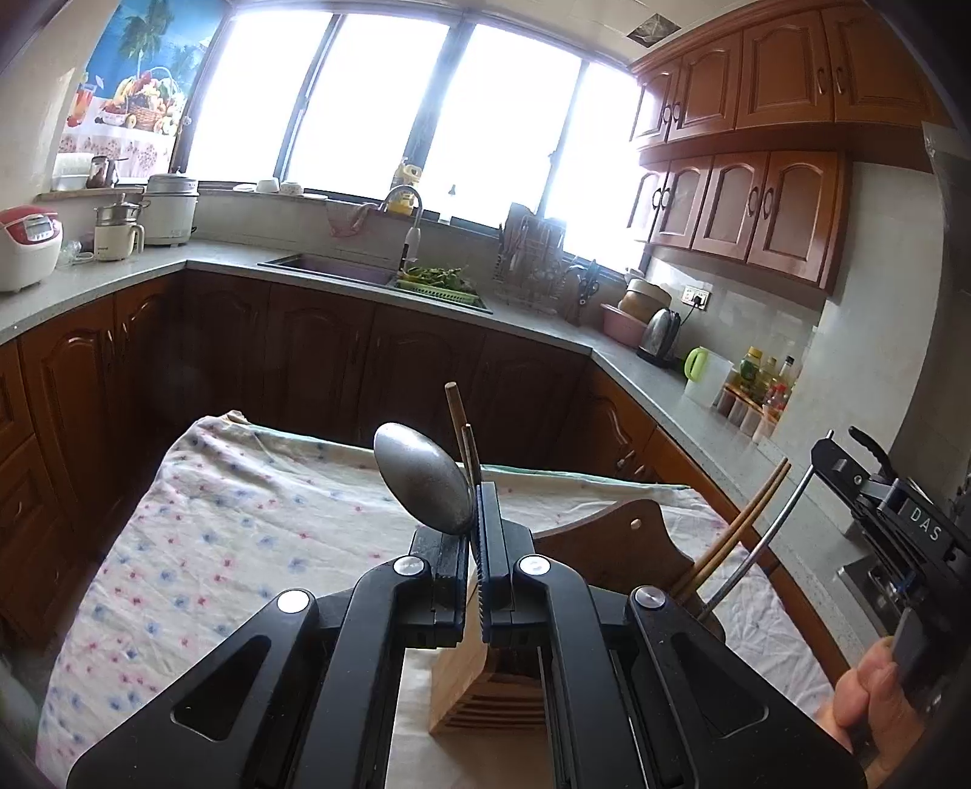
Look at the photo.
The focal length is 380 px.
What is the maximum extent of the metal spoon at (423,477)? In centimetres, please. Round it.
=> about 4 centimetres
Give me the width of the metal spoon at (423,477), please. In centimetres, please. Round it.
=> about 2 centimetres
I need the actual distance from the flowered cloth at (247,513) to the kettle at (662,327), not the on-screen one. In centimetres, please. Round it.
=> about 142 centimetres
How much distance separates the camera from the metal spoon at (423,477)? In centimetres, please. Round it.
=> about 9 centimetres
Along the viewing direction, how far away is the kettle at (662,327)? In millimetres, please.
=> about 1283 millimetres
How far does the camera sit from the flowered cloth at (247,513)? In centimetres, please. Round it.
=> about 30 centimetres
